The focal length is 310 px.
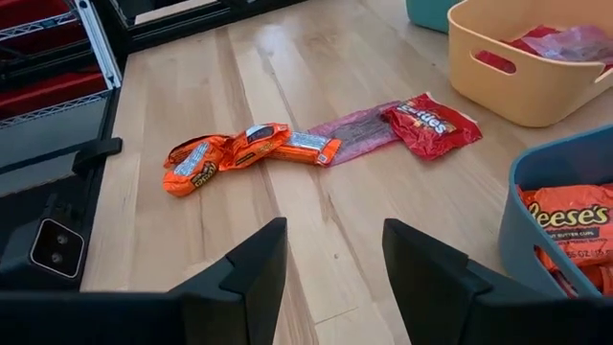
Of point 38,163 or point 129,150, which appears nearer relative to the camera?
point 129,150

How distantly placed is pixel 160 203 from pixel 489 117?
1.140 feet

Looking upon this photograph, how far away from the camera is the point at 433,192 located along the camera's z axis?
272 millimetres

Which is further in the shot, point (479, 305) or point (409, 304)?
point (409, 304)

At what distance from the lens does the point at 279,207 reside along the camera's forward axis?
0.950 ft

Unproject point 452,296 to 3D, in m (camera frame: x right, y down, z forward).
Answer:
(0.031, 0.026, 0.066)

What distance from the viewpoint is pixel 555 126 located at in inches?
11.58

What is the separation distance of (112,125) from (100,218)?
6.45 inches

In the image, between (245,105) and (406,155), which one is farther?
(245,105)

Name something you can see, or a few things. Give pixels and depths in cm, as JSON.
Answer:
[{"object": "red packet", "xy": [429, 122], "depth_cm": 30.7}, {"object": "pale mauve packet", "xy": [351, 134], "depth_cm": 32.7}]

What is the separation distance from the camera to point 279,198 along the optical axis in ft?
0.971

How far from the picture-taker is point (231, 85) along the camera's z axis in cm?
44.0

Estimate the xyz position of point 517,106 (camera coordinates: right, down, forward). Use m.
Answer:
(0.193, -0.062, 0.284)

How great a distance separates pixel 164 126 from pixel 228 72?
12.9cm

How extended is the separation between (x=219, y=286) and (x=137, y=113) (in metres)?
0.448

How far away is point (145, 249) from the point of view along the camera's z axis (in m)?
0.283

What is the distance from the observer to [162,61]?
0.526m

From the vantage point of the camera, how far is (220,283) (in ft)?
0.201
